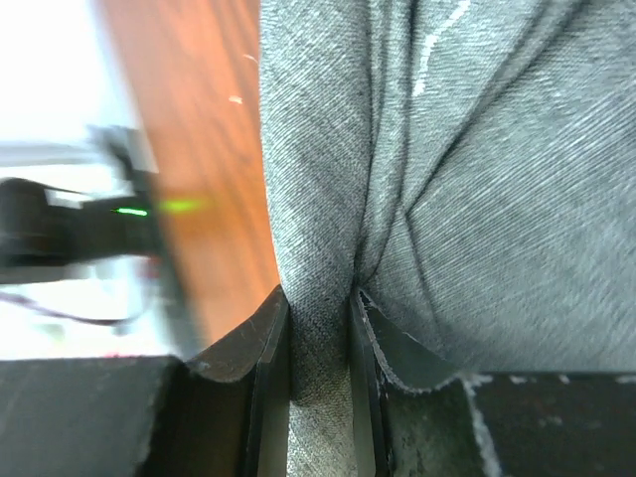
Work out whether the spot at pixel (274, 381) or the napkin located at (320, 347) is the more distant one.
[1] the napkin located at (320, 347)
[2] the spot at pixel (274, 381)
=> 1
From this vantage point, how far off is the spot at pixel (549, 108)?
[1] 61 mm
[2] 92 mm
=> 2
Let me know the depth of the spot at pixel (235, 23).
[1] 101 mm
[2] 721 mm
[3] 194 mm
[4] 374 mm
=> 3
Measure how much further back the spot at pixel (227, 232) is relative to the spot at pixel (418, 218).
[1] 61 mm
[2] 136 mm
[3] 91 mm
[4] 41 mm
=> 2
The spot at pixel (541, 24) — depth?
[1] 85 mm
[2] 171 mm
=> 1
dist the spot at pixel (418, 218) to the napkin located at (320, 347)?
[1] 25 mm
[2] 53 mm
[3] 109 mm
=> 2
